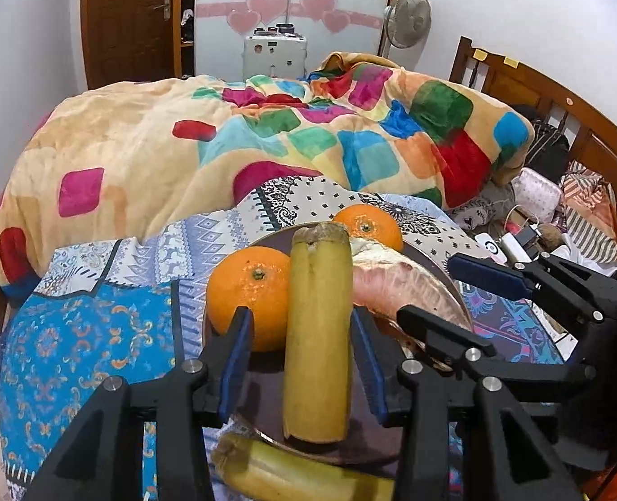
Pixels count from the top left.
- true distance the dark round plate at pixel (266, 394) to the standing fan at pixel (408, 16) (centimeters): 183.5
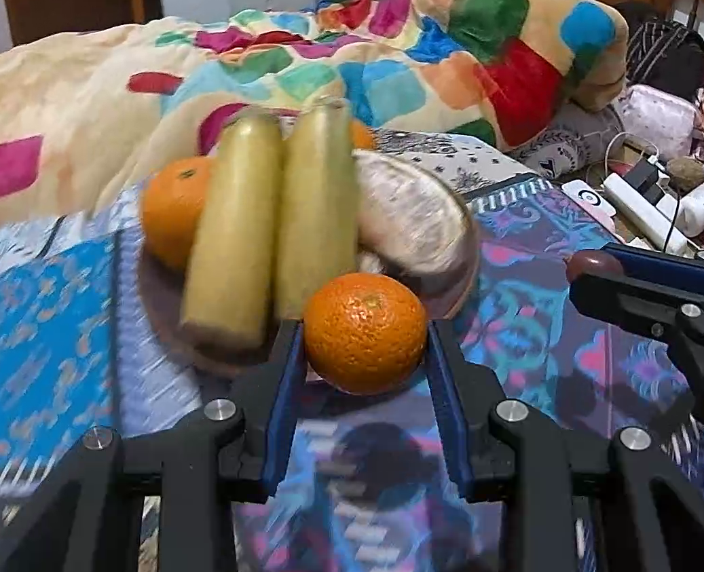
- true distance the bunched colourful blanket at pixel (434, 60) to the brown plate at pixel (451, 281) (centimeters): 51.4
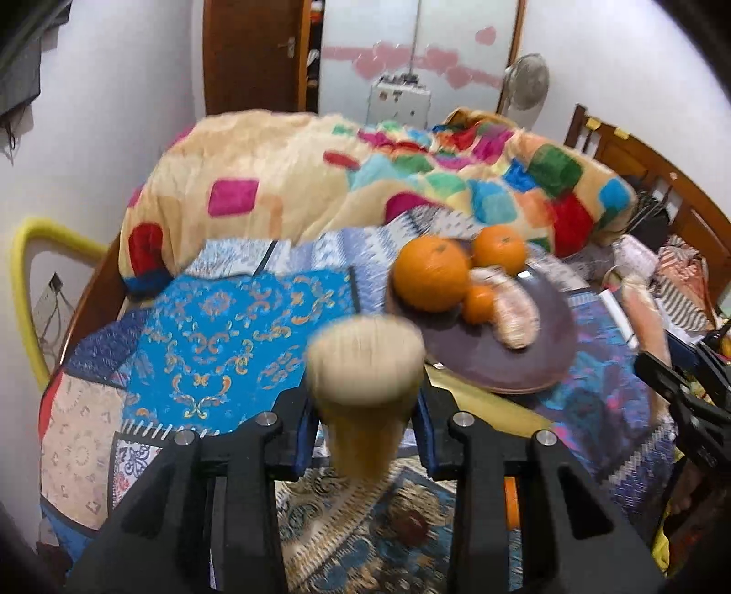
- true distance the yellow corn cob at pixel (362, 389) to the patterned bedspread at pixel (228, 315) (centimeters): 19.3
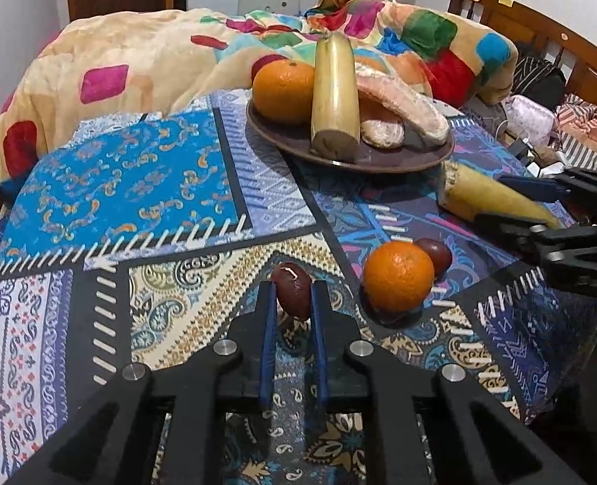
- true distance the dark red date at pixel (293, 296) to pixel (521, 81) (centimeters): 122.4
